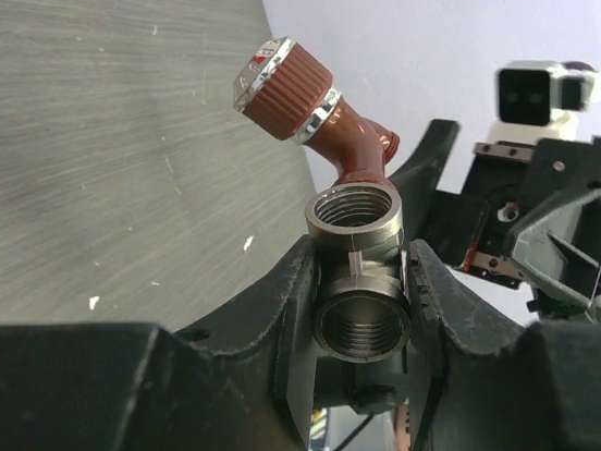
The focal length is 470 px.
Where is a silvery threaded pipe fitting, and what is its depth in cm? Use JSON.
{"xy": [360, 321], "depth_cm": 12.5}
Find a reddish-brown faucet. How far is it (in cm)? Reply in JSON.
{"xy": [290, 99], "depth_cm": 13.6}
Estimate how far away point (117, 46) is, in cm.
40.2
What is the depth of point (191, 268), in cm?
43.7
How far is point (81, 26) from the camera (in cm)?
36.6
